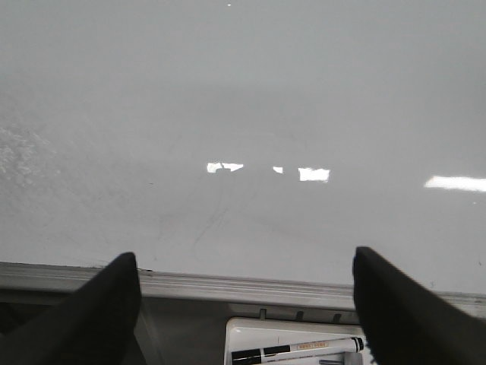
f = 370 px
lateral and vertical gripper move to the marker @ (274, 353): right by 33 mm / down by 248 mm
gripper advance needed to reach the marker @ (274, 353): 207 mm
